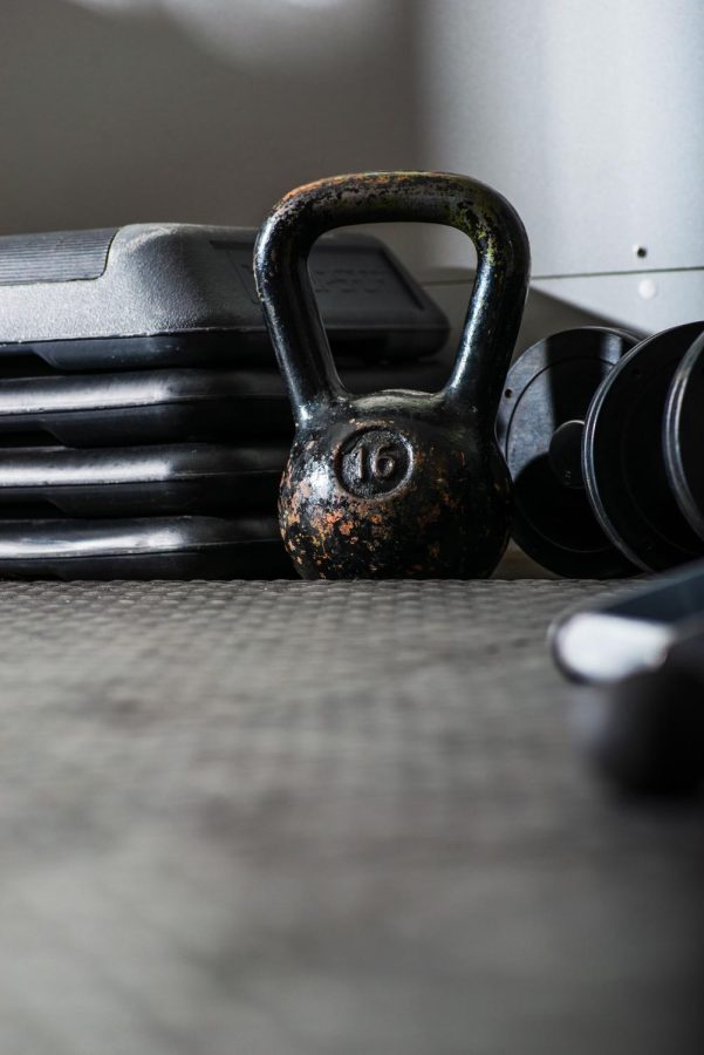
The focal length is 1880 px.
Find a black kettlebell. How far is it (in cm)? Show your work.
Location: (395, 436)
Opposite edges: (391, 172), (395, 577)
Size in the image = √((395 − 391)² + (577 − 172)²) = 405 px
Physical size ≈ 27.6 cm
Depth = focal length × physical size / size in the image = 1880 × 27.6 / 405 = 128.1 cm
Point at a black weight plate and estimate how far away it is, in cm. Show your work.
Location: (558, 449)
Opposite edges: (558, 334), (560, 573)
Size in the image = √((560 − 558)² + (573 − 334)²) = 239 px
Physical size ≈ 18.0 cm
Depth = focal length × physical size / size in the image = 1880 × 18.0 / 239 = 141.6 cm
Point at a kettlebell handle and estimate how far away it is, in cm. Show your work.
Location: (385, 208)
Opposite edges: (254, 273), (526, 283)
Size in the image = √((526 − 254)² + (283 − 273)²) = 272 px
Physical size ≈ 18.7 cm
Depth = focal length × physical size / size in the image = 1880 × 18.7 / 272 = 129.2 cm
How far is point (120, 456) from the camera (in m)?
1.42
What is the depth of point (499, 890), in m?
0.71
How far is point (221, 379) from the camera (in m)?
1.40
